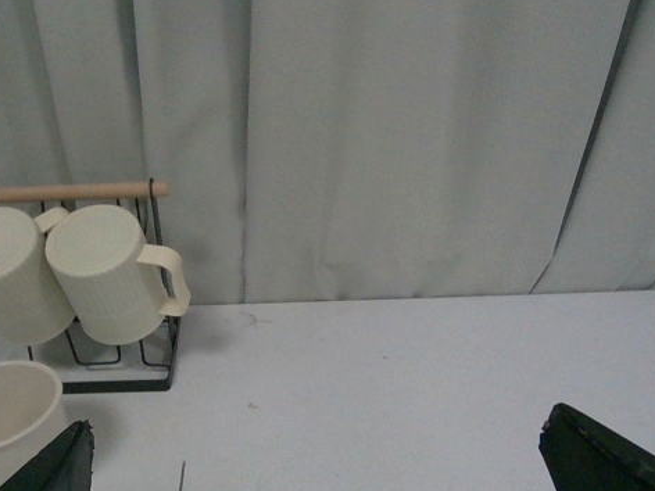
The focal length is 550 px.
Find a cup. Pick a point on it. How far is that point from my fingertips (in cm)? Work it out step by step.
Where the fingertips would meet: at (293, 424), depth ≈ 10.0 cm
Cup: at (106, 266), depth ≈ 40.8 cm
Forward = object depth − fingertip depth = 40.8 − 10.0 = 30.8 cm
Right of the fingertips ≈ -11.4 cm
Down from the fingertips ≈ -4.7 cm
Distance = √(forward² + right² + down²) = √(30.8² + (-11.4)² + (-4.7)²) = 33.2 cm
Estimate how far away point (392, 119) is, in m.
0.506
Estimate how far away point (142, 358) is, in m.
0.524
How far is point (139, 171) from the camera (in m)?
0.523
